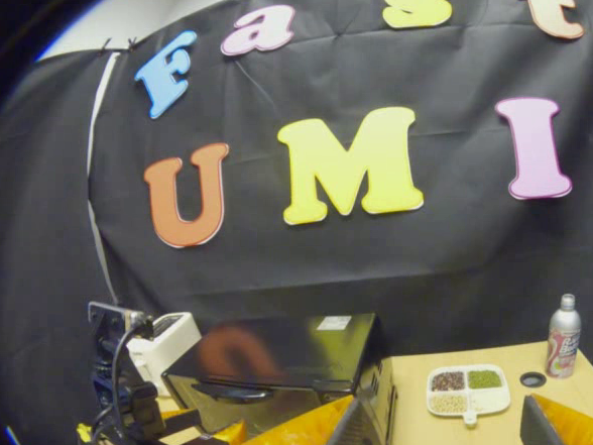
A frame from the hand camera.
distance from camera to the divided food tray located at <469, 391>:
0.441 m
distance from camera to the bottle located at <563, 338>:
0.384 m
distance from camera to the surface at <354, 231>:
0.746 m
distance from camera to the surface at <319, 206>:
0.782 m
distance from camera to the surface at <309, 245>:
0.788 m
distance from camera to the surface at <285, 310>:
0.810 m
